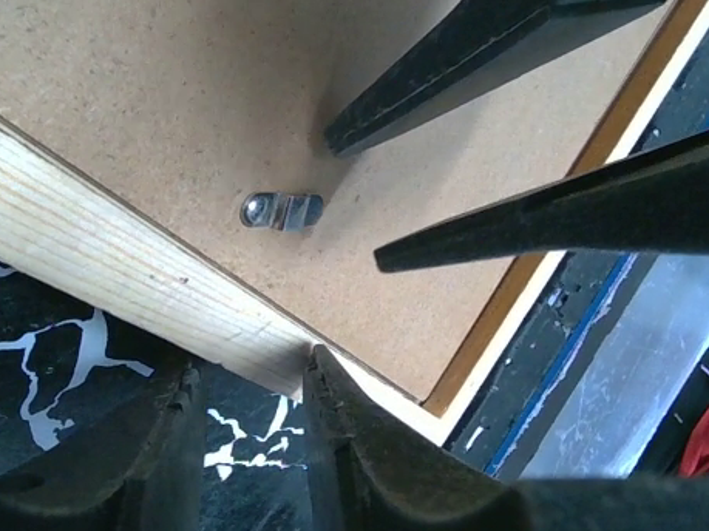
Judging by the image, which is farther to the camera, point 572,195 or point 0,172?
point 572,195

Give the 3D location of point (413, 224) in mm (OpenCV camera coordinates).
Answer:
(15, -11, 179)

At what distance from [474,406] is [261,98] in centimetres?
23.9

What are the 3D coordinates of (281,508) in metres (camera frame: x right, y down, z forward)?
(-0.024, 0.079, 0.213)

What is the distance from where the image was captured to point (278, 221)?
0.443 feet

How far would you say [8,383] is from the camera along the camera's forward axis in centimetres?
11.4

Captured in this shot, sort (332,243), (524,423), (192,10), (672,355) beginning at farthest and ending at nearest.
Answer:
1. (672,355)
2. (524,423)
3. (332,243)
4. (192,10)

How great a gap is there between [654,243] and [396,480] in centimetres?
4.7

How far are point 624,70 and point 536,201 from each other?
0.539 feet

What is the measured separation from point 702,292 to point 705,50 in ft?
1.115

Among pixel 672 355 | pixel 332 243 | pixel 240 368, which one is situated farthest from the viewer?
pixel 672 355

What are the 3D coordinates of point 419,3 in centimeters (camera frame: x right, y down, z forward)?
(1.3, -5.4, 14.1)

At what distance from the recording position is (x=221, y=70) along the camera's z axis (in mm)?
109

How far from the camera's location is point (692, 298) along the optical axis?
603 millimetres

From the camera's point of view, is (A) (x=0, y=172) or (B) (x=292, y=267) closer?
(A) (x=0, y=172)

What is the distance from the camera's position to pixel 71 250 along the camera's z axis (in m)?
0.092

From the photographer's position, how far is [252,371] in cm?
13.5

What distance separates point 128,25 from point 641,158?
0.075 metres

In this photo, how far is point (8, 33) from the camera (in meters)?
0.080

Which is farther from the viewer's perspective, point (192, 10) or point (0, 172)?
point (192, 10)

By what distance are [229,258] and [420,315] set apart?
0.285ft

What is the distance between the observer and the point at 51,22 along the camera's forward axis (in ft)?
0.275

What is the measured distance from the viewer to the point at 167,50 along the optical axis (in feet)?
0.327
